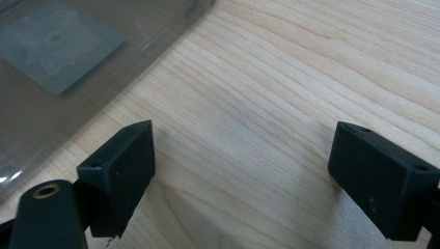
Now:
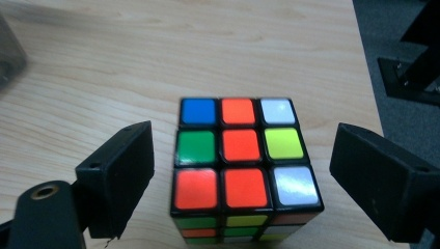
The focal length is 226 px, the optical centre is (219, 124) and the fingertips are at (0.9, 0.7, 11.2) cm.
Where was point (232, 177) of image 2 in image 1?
out of view
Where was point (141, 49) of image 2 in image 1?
[360, 8]
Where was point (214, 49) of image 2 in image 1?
out of view
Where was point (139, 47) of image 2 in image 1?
[357, 4]
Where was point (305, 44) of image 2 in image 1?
out of view
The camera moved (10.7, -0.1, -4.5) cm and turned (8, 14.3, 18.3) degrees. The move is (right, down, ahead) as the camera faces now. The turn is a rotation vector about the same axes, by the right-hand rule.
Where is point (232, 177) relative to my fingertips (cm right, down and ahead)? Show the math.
Same point in image 1: out of view, so can't triangulate
Depth by eye ≈ 8.6 cm
Right of the camera = (x - centre x) · depth / focal length = (232 - 219) · 8.6 / 226 = 0.5 cm
Down from the camera = (y - centre y) · depth / focal length = (177 - 124) · 8.6 / 226 = 2.0 cm
Offset = (right, down, depth) - fingertips = (0.5, 2.0, 8.6) - (0.9, 0.7, 11.2) = (-0.4, 1.3, -2.6) cm
If I closed now, would that point be between the fingertips? maybe
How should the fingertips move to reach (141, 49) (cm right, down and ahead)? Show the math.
Same point in image 1: (360, 8)
Lens distortion: small
Corrected for the turn = (360, 8) rotated by (-8, -14.3, -18.3) degrees = (255, 30)
Disparity in x = 255 - 141 = 114 px
Pixels from centre = 255 - 219 = 36 px
Depth = (focal length · move right - pixels from centre · move ahead) / disparity = (226 · 10.7 - 36 · (-4.5)) / 114 = (2418.2 - (-162)) / 114 = 2580.2 / 114 = 22.6 cm
Right of the camera = (x - centre x) · depth / focal length = (141 - 219) · 22.6 / 226 = -7.8 cm
Down from the camera = (y - centre y) · depth / focal length = (49 - 124) · 22.6 / 226 = -7.5 cm
Offset = (right, down, depth) - fingertips = (-7.8, -7.5, 22.6) - (0.9, 0.7, 11.2) = (-8.7, -8.2, 11.4) cm
If I closed now, would that point be between the fingertips? no
